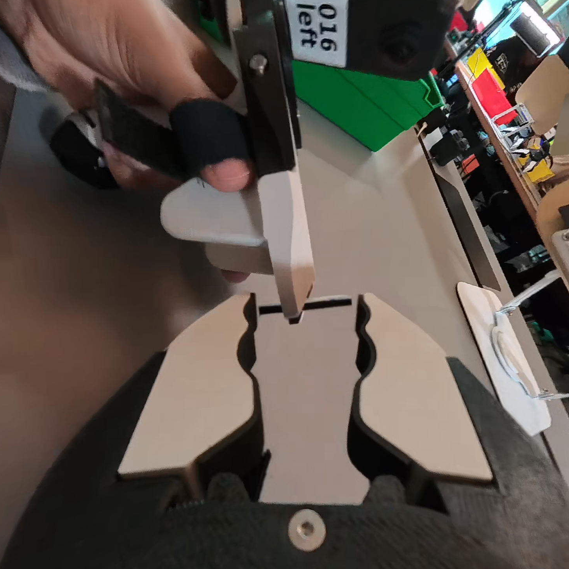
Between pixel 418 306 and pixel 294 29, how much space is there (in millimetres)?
283

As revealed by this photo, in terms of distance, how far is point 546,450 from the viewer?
15.36 inches

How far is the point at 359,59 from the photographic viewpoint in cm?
18.1

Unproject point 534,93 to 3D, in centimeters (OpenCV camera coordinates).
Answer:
(134.3, -100.9, 168.9)

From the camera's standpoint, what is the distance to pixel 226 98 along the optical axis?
0.500 ft

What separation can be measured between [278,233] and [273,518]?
0.309 feet

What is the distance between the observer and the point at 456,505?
0.05m

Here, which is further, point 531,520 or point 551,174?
point 551,174

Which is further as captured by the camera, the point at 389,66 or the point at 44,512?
the point at 389,66

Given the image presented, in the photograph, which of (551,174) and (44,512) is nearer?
(44,512)

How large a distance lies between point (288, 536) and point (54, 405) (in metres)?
0.13

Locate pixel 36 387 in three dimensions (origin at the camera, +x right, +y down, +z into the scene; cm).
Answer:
(-10.1, 4.4, 13.5)

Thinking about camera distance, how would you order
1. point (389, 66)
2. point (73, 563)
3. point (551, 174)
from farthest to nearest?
point (551, 174)
point (389, 66)
point (73, 563)

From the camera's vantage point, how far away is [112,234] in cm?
18.6

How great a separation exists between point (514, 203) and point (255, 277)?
1.94 m

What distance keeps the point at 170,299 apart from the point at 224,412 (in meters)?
0.12

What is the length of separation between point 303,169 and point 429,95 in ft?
0.76

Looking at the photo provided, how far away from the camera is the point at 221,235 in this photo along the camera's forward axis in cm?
13.1

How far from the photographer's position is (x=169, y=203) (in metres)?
0.14

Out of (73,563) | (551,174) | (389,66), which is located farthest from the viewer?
(551,174)

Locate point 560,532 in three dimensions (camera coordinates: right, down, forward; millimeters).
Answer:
(48, 43, 47)

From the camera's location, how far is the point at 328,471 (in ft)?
0.62

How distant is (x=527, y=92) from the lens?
172.4cm
